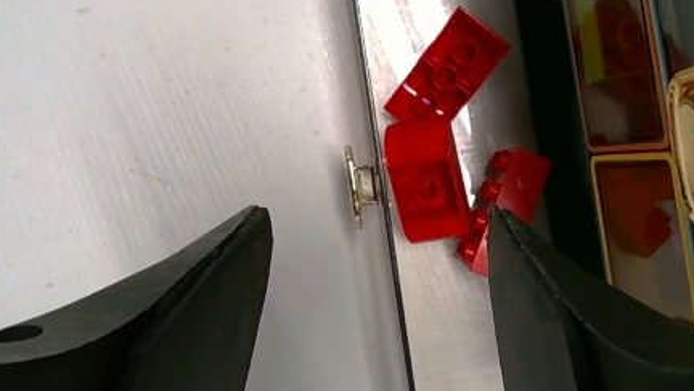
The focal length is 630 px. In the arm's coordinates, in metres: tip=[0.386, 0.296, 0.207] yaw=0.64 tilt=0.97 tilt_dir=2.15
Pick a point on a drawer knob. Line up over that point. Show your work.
Drawer knob: pixel (363, 182)
Going straight down, the gripper lands at: (365, 210)
Gap right in the image: about -0.001 m
Gap up in the image: about 0.013 m
Image right, in the arm's axes = (cos(yaw), sin(yaw)) = (cos(0.64), sin(0.64)) = (0.802, 0.597)
Image up, in the arm's axes = (-sin(yaw), cos(yaw)) = (-0.597, 0.802)
Move = gap right * image right + gap up * image up = -0.001 * (0.802, 0.597) + 0.013 * (-0.597, 0.802) = (-0.009, 0.010) m
Target = tip + move = (0.386, 0.296) + (-0.009, 0.010) = (0.377, 0.306) m
Length of the move = sqrt((-0.009)^2 + 0.010^2) = 0.013 m
Already lined up (within 0.02 m)? 0.013 < 0.02, so yes
